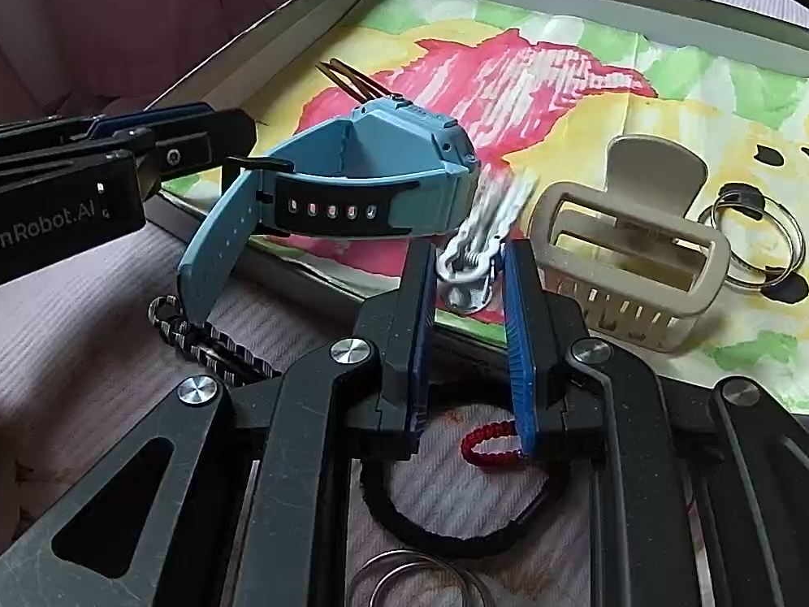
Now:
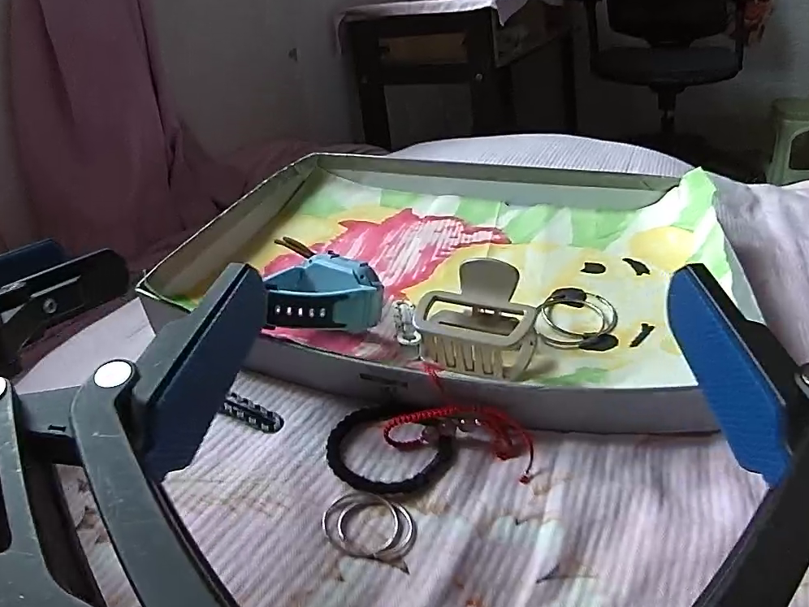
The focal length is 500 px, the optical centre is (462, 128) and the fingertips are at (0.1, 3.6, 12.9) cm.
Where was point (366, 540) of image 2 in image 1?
out of view
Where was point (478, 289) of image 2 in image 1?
[632, 189]
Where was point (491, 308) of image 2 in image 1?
[657, 227]
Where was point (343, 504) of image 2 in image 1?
[381, 567]
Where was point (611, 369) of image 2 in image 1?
[801, 338]
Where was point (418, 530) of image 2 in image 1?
out of view
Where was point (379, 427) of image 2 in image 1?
[454, 424]
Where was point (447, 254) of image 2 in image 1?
[571, 103]
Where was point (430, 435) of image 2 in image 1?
[540, 447]
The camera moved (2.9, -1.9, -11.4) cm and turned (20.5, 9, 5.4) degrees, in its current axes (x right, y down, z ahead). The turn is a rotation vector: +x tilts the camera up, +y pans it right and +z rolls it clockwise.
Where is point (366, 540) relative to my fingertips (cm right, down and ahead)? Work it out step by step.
Same point in image 1: out of view, so can't triangulate
Depth by eye ≈ 13.8 cm
Right of the camera ≈ -3.6 cm
Down from the camera ≈ 15.5 cm
Offset = (right, down, depth) - fingertips = (-3.6, 15.5, 13.8) - (0.1, 3.6, 12.9) = (-3.7, 11.9, 0.9) cm
Is that point where the fingertips would close? no
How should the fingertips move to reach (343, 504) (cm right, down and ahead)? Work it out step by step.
Same point in image 1: (381, 567)
Lens distortion: too large to triangulate
Depth by eye ≈ 15.4 cm
Right of the camera ≈ -4.7 cm
Down from the camera ≈ 15.0 cm
Offset = (right, down, depth) - fingertips = (-4.7, 15.0, 15.4) - (0.1, 3.6, 12.9) = (-4.8, 11.4, 2.5) cm
Is that point where the fingertips would close? no
